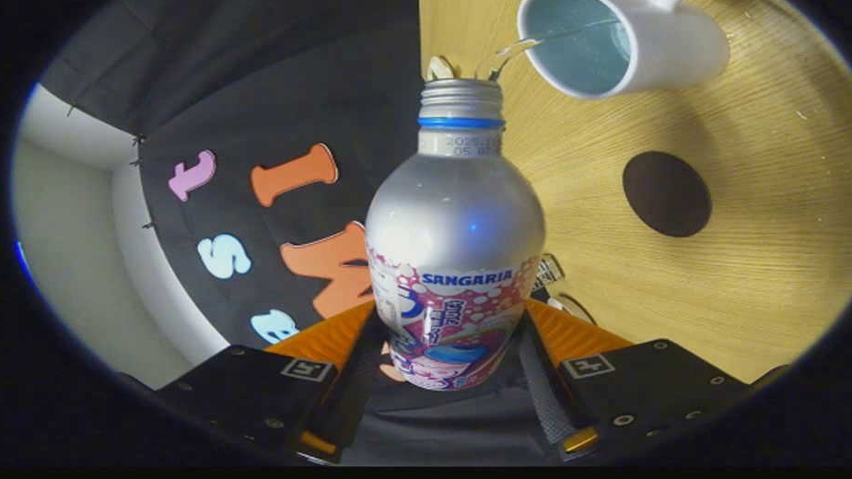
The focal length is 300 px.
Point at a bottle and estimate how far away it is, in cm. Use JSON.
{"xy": [453, 218], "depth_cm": 8.0}
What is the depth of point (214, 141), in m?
0.657
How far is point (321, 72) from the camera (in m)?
0.667
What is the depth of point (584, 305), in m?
0.371
